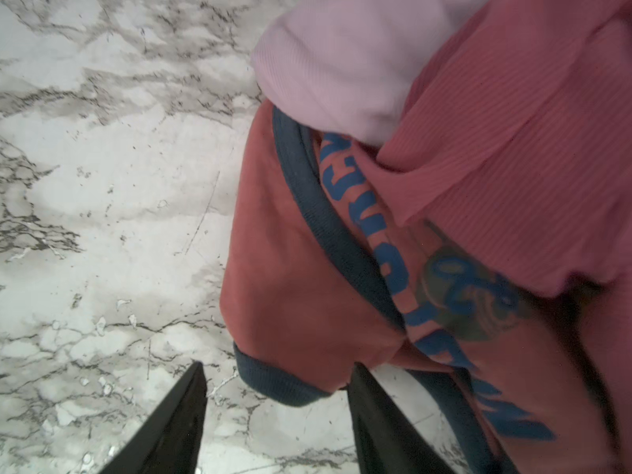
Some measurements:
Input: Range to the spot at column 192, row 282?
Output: 15.2 cm
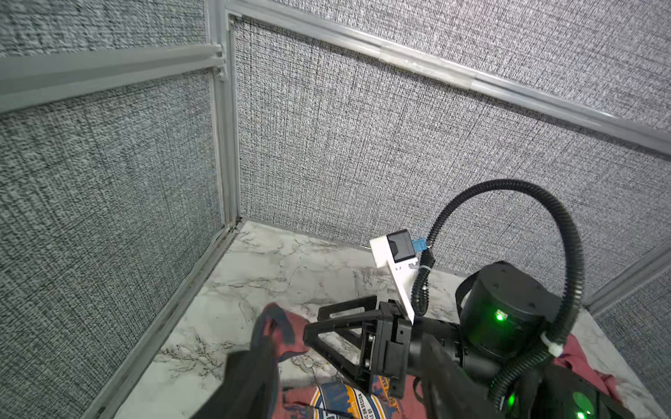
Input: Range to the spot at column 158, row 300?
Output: 48.5 cm
